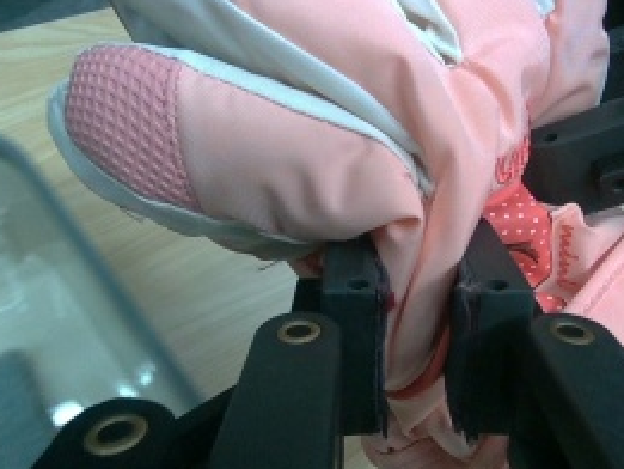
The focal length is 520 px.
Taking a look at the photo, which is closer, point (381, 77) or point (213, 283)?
point (381, 77)

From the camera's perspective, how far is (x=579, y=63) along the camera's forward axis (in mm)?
107

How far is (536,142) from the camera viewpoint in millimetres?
108

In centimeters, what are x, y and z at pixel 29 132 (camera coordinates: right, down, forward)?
(-17.5, -6.3, 33.8)

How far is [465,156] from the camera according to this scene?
80 mm

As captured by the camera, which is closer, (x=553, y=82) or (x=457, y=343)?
(x=457, y=343)

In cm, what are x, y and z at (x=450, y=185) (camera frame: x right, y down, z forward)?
(2.2, -0.8, 8.2)

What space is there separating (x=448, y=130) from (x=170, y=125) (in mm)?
43

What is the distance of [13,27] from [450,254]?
1412 millimetres

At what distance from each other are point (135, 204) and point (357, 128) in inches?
1.57

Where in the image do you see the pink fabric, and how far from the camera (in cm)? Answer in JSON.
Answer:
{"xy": [421, 259], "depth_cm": 8.7}

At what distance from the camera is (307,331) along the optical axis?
0.07 m

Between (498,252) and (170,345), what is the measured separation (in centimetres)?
22.5

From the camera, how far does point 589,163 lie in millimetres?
108

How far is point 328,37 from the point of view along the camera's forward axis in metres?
0.08

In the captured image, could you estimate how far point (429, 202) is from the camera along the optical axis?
0.279ft

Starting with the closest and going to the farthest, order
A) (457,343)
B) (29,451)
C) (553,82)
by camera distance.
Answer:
(457,343), (553,82), (29,451)

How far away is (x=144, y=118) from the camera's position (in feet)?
0.27
